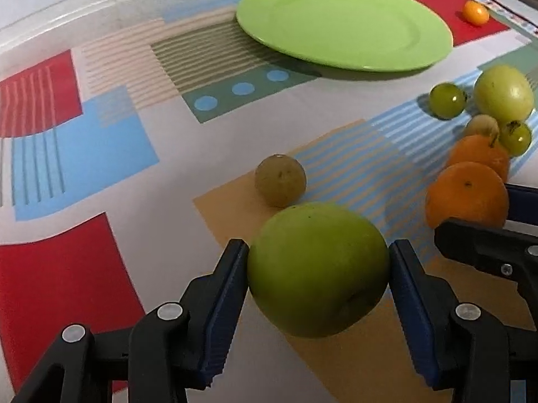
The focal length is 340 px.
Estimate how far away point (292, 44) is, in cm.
27.2
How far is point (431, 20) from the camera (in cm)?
34.4
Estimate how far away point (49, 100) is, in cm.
22.0
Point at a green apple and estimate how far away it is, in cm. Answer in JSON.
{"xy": [319, 269], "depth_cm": 9.5}
